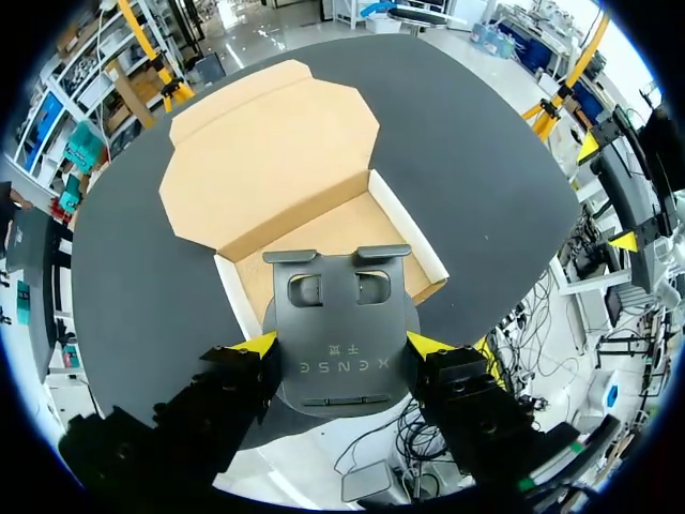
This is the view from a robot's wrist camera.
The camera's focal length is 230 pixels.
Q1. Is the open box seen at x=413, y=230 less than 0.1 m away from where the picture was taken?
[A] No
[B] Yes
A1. A

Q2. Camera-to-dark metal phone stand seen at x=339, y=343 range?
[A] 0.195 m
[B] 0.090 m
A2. B

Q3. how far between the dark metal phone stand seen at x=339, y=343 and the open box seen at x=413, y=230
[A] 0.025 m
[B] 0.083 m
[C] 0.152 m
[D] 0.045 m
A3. C

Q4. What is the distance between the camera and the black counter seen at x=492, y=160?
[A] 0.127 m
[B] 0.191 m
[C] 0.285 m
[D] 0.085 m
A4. C

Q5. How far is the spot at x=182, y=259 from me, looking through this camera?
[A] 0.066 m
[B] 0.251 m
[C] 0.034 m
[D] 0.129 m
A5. B

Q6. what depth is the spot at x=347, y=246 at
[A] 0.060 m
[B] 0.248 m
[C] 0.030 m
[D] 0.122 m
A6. B

